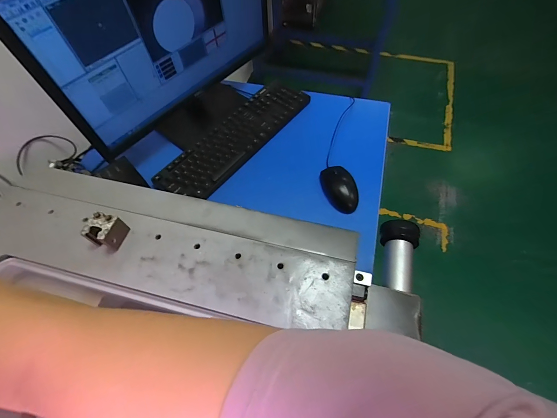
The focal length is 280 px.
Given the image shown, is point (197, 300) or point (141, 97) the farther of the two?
point (141, 97)

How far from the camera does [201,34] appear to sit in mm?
578

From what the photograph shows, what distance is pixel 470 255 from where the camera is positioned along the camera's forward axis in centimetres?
125.8

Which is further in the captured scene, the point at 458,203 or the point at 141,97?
the point at 458,203

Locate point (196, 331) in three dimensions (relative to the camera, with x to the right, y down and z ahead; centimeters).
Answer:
(-5.0, 7.6, 17.6)

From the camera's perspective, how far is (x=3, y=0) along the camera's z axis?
1.140 feet

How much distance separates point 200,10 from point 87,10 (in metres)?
0.20

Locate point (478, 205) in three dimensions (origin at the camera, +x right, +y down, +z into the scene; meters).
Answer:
(0.765, -0.011, 1.086)

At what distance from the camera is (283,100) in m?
0.70

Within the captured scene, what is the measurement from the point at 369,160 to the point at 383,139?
58 millimetres

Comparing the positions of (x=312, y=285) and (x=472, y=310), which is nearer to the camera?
(x=312, y=285)

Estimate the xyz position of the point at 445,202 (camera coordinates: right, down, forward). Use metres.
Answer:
(0.713, -0.027, 1.215)

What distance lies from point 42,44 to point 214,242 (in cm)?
37.7

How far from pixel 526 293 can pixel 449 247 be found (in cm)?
29.7

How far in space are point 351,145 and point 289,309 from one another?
0.49 m

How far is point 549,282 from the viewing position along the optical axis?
920 millimetres

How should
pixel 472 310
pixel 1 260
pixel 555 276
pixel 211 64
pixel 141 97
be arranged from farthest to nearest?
1. pixel 472 310
2. pixel 555 276
3. pixel 211 64
4. pixel 141 97
5. pixel 1 260

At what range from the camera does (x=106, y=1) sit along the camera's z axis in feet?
1.40

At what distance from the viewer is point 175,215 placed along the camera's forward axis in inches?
13.82

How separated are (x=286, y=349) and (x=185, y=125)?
687 mm

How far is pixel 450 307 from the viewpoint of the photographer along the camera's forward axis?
3.888 feet

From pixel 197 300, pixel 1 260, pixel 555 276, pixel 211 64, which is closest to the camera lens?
pixel 197 300

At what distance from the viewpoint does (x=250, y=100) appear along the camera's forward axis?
2.321 ft
